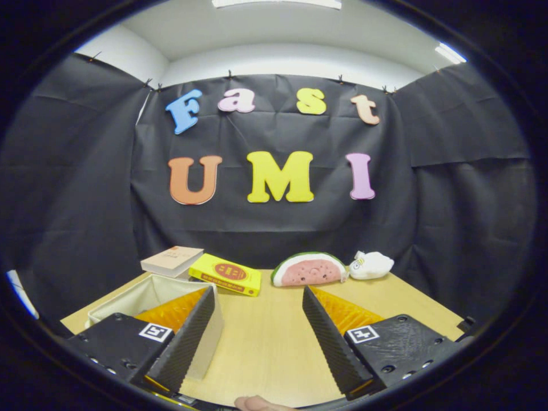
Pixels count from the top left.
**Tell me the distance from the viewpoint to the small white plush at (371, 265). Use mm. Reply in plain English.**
The distance between the lens and the small white plush at (371, 265) is 634 millimeters.

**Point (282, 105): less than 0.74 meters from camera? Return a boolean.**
false

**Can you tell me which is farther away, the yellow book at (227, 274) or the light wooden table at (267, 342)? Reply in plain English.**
Looking at the yellow book at (227, 274) and the light wooden table at (267, 342), the one further back is the yellow book.

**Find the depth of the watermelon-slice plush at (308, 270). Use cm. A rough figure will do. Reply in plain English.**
The estimated depth of the watermelon-slice plush at (308, 270) from the camera is 63 centimeters.

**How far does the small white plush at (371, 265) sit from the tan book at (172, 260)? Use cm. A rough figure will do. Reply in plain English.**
The distance from the tan book at (172, 260) to the small white plush at (371, 265) is 78 centimeters.

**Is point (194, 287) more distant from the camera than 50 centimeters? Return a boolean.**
false

